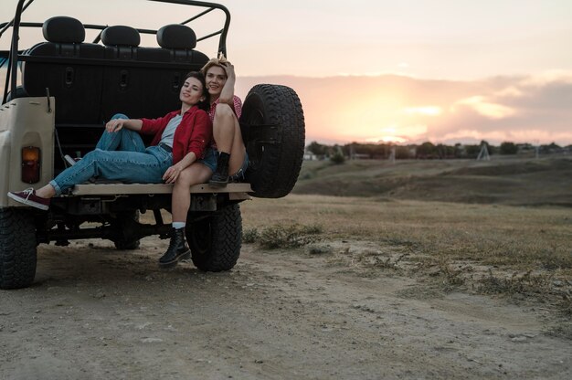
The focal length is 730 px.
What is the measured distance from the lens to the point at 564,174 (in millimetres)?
36094

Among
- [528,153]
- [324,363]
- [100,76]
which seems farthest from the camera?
[528,153]

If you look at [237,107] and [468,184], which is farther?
[468,184]

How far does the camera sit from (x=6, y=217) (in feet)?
20.7

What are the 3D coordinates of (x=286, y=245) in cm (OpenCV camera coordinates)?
(1, 72, 950)

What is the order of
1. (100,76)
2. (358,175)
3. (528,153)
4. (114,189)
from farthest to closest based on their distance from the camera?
(528,153) > (358,175) > (100,76) > (114,189)

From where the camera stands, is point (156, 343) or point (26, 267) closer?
point (156, 343)

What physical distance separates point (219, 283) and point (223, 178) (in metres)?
1.09

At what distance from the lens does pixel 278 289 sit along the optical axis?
6.60 m

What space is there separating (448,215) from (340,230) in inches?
227

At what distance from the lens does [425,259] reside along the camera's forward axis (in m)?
8.03

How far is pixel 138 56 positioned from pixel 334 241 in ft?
12.5

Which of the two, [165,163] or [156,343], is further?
[165,163]

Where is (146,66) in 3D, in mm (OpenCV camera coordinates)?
(-1392, -1237, 7320)

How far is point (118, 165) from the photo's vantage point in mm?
6172

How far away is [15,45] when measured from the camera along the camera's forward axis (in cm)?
637

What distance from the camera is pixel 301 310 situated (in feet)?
18.7

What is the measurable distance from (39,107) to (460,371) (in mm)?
3997

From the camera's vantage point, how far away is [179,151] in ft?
21.1

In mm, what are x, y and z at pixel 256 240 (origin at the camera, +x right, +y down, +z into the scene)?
(-410, 700, 10117)

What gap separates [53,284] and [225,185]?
194 cm

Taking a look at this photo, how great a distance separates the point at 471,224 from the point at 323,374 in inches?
393

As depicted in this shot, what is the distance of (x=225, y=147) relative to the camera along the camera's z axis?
636cm
